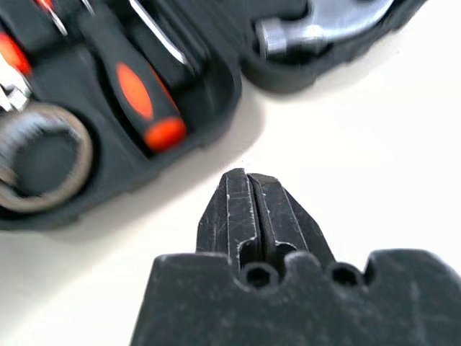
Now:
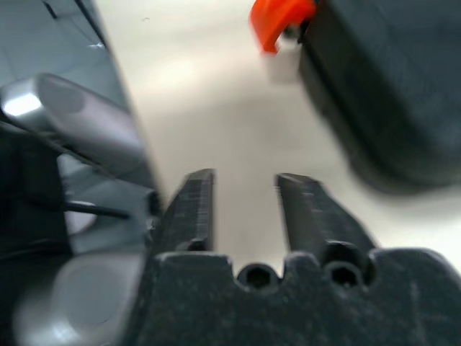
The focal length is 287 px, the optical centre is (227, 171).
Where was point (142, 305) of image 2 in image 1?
on the gripper
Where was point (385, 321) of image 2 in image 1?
on the gripper
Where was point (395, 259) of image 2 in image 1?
on the gripper
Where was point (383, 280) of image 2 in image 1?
on the gripper
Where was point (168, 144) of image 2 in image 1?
out of view
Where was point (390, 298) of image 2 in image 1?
on the gripper
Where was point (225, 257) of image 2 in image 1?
on the gripper
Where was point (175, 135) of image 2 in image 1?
out of view
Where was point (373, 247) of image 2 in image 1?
on the gripper
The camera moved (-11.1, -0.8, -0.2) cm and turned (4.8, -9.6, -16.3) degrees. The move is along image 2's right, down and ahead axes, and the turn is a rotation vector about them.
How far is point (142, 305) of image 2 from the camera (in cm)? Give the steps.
In image 1: it moves with the camera, so can't triangulate
Depth ≈ 5.5 cm
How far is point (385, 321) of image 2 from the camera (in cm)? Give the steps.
In image 1: it moves with the camera, so can't triangulate
Depth ≈ 5.0 cm
